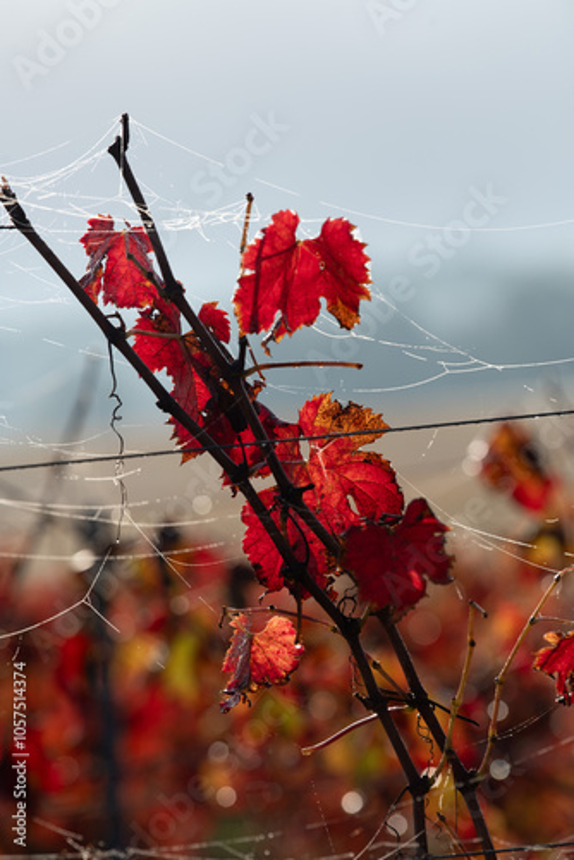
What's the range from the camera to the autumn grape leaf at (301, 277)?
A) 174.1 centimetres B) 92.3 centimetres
B) 92.3 centimetres
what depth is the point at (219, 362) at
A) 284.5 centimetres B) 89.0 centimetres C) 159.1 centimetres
B) 89.0 centimetres
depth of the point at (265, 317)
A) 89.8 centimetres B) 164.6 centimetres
A) 89.8 centimetres
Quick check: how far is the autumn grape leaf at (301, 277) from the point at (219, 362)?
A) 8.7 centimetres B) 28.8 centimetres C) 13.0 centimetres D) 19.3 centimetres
A) 8.7 centimetres
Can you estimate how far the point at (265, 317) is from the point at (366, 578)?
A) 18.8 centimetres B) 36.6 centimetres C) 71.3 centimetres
A) 18.8 centimetres
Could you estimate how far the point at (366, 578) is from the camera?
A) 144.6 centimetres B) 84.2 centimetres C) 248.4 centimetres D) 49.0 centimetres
B) 84.2 centimetres
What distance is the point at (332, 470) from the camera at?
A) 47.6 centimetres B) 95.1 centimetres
B) 95.1 centimetres
